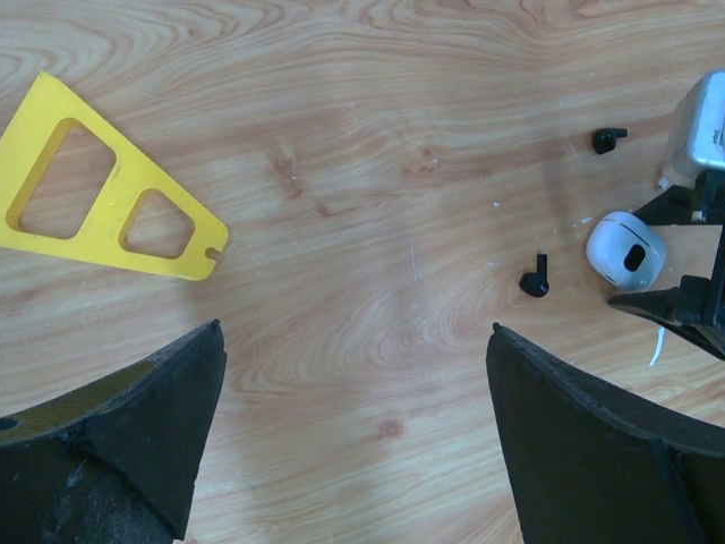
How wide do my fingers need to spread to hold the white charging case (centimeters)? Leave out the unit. 5.3
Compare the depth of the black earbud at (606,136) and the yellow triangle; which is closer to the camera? yellow triangle
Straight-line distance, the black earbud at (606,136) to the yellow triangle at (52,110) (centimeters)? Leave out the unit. 34.6
